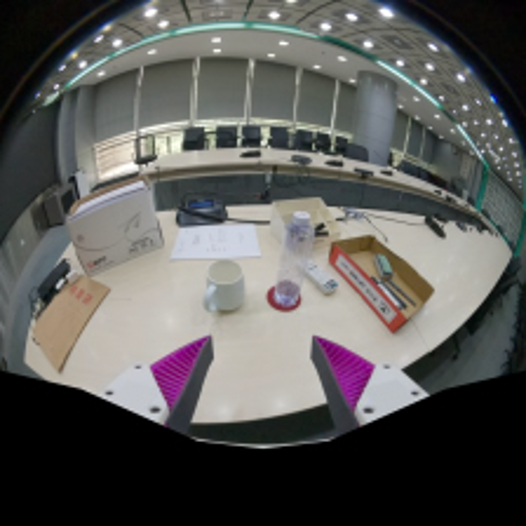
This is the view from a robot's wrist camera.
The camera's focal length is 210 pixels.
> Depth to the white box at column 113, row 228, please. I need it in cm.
49.8
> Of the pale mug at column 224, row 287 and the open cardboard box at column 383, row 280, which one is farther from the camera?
open cardboard box
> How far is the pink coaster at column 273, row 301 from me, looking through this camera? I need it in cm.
51.4
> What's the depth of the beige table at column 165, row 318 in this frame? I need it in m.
0.444
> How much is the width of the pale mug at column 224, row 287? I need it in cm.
7.6
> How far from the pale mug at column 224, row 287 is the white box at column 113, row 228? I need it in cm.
41.6
